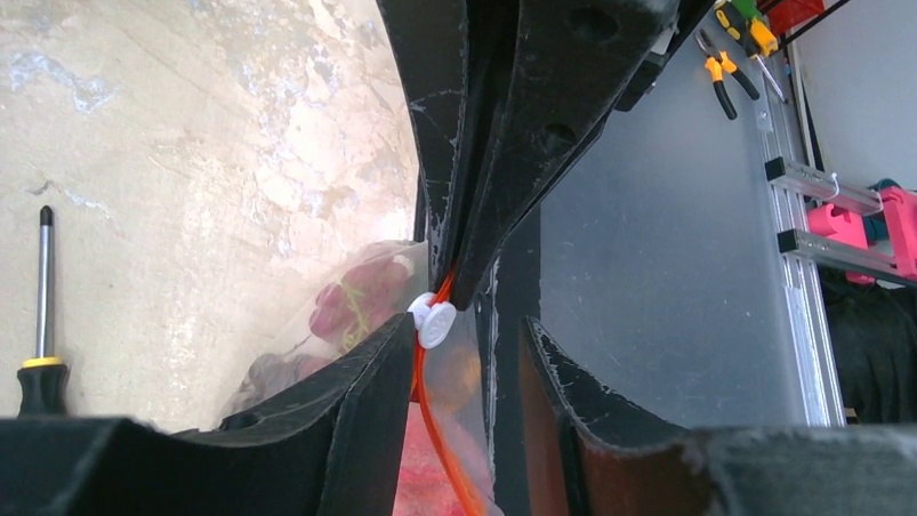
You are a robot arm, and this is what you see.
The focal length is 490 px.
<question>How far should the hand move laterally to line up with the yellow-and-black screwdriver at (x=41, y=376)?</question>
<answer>Relative to the jaws, the side-to-side position of the yellow-and-black screwdriver at (x=41, y=376) is 9.8 inches left.</answer>
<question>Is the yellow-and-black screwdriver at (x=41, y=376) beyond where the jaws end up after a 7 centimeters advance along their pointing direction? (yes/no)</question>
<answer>no</answer>
